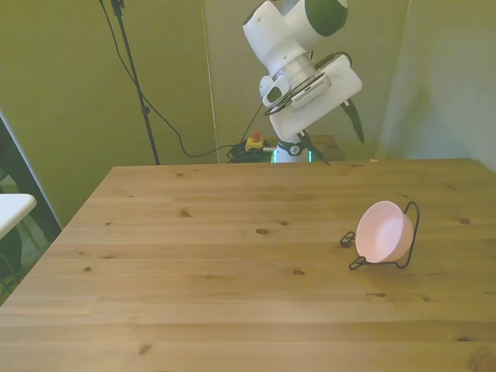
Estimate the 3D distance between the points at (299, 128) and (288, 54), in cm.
14.7
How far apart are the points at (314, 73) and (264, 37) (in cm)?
11.9
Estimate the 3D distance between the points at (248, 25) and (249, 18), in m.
0.011
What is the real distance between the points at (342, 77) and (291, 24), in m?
0.157
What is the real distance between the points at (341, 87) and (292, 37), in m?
0.138
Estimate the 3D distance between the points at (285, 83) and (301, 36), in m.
0.116
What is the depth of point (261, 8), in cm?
59.7
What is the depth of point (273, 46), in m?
0.600
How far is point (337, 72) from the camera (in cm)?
61.8
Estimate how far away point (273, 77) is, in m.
0.651
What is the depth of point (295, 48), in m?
0.607
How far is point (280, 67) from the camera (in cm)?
61.0
